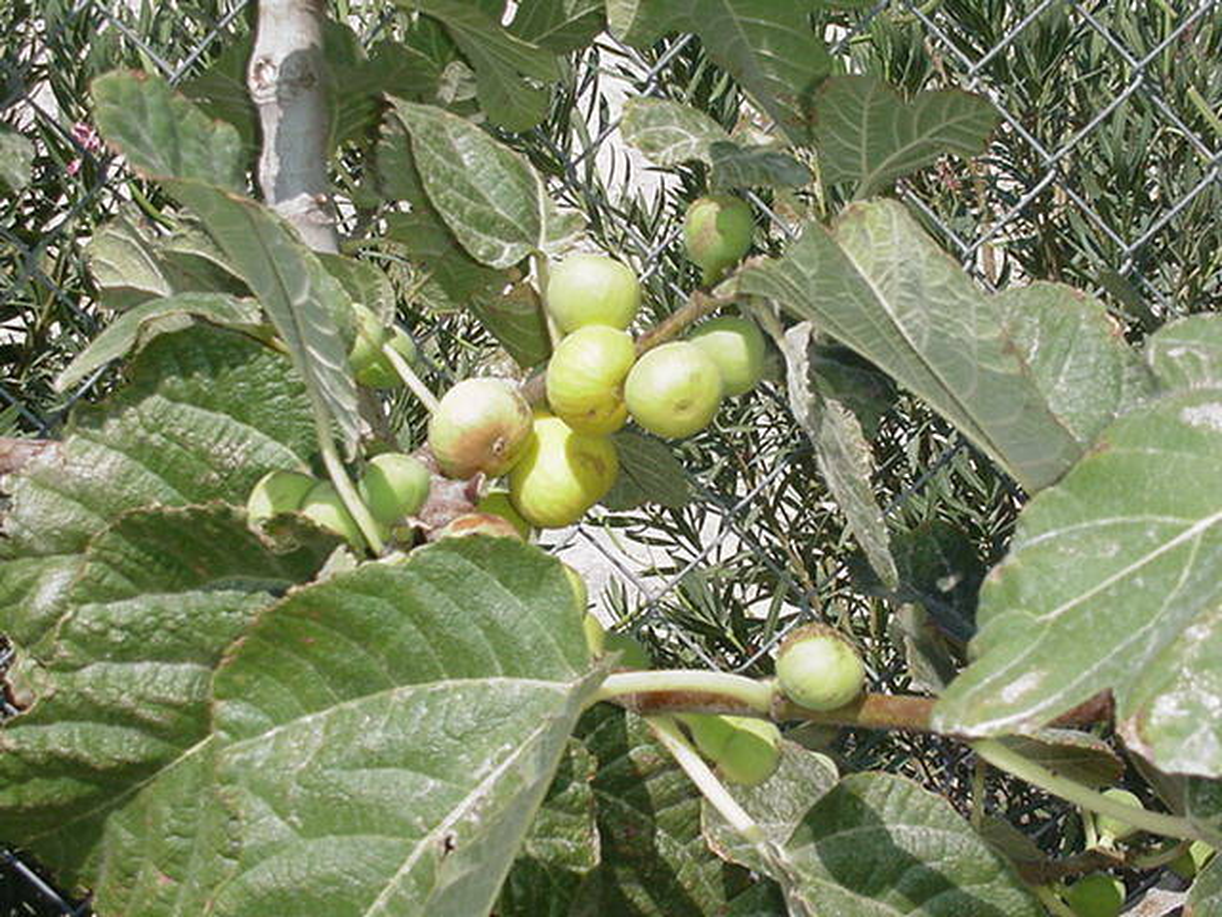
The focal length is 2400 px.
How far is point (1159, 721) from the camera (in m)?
0.554
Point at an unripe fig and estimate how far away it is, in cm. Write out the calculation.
Position in the image: (562, 474)
Endpoints: (526, 518), (590, 436)
Size in pixels = sqrt((590 - 526)**2 + (518 - 436)**2) = 104 px
Actual size ~ 3.2 cm
Depth = focal length * actual size / size in pixels = 2400 * 3.2 / 104 = 73.8 cm
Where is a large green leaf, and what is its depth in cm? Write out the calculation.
Position in the image: (925, 331)
Endpoints: (806, 232), (1077, 457)
Size in pixels = sqrt((1077 - 806)**2 + (457 - 232)**2) = 352 px
Actual size ~ 9.0 cm
Depth = focal length * actual size / size in pixels = 2400 * 9.0 / 352 = 61.4 cm
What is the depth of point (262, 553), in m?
0.692
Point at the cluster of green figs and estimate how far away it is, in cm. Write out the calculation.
Position in the image: (573, 405)
Endpoints: (256, 520), (749, 245)
Size in pixels = sqrt((749 - 256)**2 + (520 - 245)**2) = 565 px
Actual size ~ 16.7 cm
Depth = focal length * actual size / size in pixels = 2400 * 16.7 / 565 = 70.9 cm
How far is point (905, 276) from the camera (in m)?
0.612
